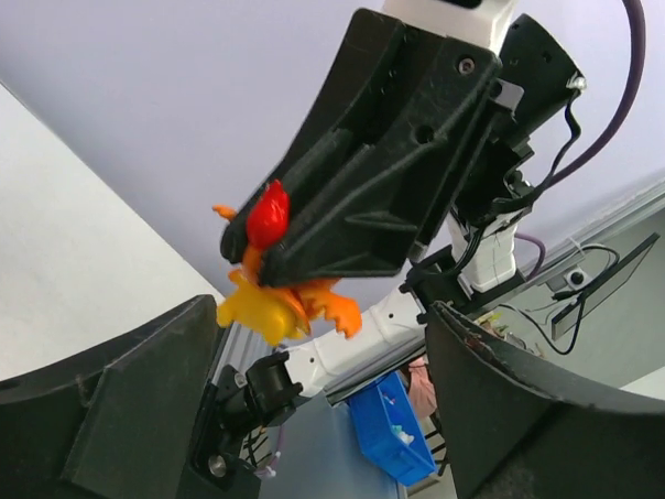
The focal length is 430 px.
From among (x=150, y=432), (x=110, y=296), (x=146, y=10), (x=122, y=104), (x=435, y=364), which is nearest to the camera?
(x=150, y=432)

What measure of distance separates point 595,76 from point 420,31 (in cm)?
71.1

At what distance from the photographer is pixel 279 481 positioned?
0.659 meters

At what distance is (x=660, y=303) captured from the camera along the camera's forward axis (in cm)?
217.0

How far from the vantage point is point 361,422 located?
91.8cm

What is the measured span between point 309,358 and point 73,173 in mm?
479

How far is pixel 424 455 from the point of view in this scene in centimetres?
91.4

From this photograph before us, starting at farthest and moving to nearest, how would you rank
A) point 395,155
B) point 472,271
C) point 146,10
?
point 146,10 > point 472,271 > point 395,155

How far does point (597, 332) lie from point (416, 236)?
2503mm

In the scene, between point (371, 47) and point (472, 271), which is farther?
point (472, 271)

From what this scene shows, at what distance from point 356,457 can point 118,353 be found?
90.3 cm

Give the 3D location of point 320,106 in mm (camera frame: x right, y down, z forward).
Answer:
(-5, -63, 193)

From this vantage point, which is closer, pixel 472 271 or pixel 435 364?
pixel 435 364

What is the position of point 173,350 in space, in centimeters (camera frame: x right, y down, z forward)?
(-4.1, 2.6, 11.0)

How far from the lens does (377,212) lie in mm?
181

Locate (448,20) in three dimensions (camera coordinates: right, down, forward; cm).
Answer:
(5.1, -9.9, 18.9)

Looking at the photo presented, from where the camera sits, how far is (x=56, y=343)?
490 mm

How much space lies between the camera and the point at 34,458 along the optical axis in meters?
0.060

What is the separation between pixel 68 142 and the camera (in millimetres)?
760

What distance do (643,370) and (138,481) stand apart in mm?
2899

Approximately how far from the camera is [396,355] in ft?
2.882

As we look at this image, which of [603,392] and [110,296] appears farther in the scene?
[110,296]

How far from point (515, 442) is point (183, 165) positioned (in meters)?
0.786
